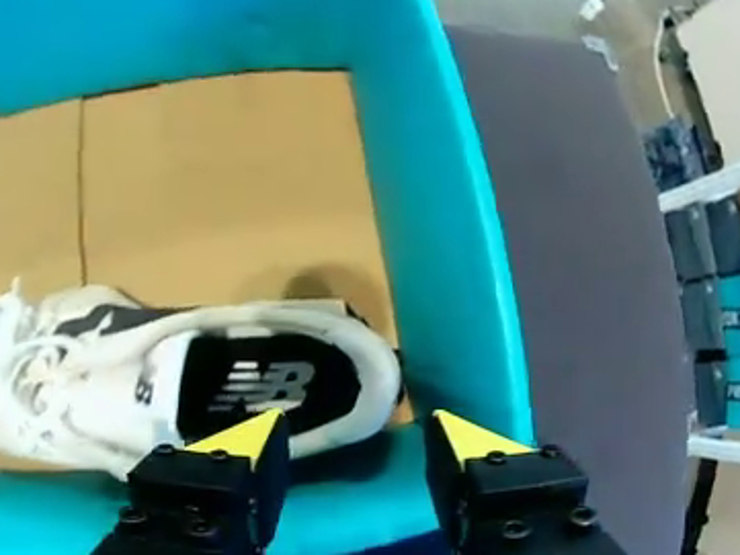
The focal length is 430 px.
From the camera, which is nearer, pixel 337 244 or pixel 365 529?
pixel 365 529

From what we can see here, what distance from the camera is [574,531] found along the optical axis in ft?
0.219

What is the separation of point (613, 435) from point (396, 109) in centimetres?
33.7

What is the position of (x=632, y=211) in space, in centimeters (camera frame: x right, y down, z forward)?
(26.3, -6.2, 37.2)

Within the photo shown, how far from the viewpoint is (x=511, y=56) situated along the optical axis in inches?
14.15

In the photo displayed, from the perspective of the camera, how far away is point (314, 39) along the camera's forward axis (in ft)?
0.871

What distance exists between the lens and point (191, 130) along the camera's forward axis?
0.900ft

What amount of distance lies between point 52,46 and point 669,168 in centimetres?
148.4

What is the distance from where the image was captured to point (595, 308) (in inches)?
13.56

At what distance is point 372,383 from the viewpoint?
170 millimetres

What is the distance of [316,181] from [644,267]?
0.324 meters

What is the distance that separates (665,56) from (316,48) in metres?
2.266

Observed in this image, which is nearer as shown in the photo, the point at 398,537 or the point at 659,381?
the point at 398,537

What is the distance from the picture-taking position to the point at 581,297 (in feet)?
1.121

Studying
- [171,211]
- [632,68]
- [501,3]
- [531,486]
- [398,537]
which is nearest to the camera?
[531,486]

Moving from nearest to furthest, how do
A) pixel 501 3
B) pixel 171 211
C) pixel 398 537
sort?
1. pixel 398 537
2. pixel 171 211
3. pixel 501 3

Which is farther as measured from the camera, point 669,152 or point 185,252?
point 669,152

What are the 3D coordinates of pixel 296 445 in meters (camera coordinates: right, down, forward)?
(-0.034, 0.078, 0.188)

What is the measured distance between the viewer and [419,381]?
0.898 feet

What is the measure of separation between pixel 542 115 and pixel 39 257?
432mm

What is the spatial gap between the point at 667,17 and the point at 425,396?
2663 mm

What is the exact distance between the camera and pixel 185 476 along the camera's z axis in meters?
0.076

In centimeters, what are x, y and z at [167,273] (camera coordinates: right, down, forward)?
(-13.4, -0.2, 26.3)
